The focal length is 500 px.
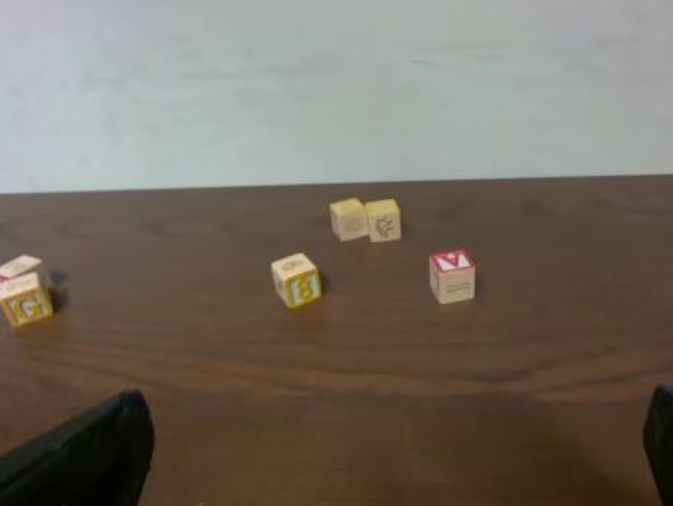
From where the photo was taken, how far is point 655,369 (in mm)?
303

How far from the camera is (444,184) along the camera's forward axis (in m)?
0.58

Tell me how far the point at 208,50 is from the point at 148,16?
0.07m

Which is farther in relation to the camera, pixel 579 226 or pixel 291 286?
pixel 579 226

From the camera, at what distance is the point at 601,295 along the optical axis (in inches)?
14.68

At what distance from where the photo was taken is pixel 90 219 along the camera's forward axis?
2.021ft

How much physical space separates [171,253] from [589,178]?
18.36 inches

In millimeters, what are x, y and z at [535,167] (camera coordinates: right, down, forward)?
(232, -100, 560)

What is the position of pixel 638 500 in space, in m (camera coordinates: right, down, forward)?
(0.151, 0.124, 0.236)

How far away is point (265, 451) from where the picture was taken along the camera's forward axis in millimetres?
300

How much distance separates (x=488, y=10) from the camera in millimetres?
492

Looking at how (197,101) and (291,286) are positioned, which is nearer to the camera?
(291,286)

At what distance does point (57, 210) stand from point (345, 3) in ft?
1.42

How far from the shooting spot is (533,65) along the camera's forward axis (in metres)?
0.51

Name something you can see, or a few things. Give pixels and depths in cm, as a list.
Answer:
- single pale cube [297,281]: 40.5 cm
- red-letter cube [450,275]: 37.9 cm

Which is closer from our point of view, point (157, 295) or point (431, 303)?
point (431, 303)

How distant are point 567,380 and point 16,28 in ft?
2.24

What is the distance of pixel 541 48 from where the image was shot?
49.9 centimetres
